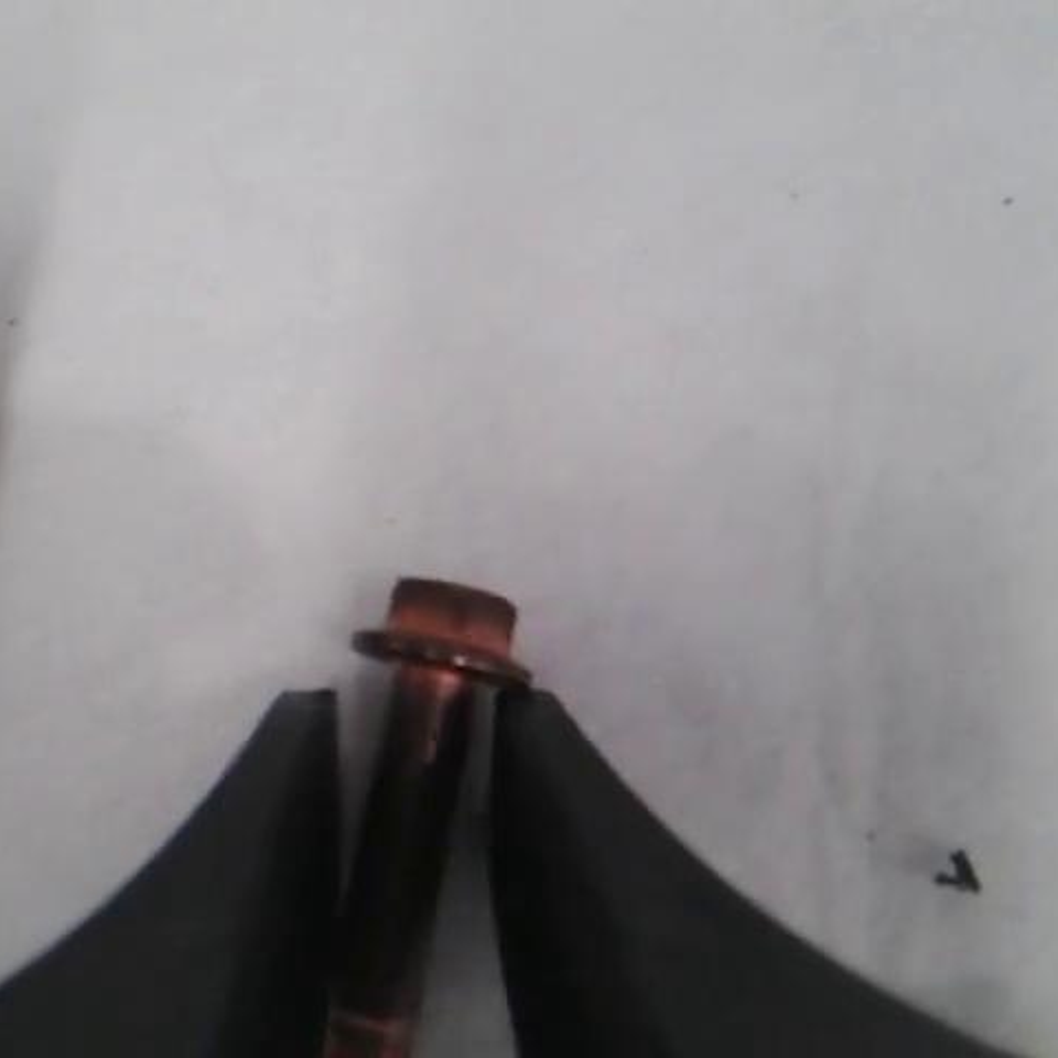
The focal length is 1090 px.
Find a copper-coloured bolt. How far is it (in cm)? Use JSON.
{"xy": [448, 633], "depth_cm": 11.3}
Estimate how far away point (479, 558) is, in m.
0.141
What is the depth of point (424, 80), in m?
0.166
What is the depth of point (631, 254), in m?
0.153
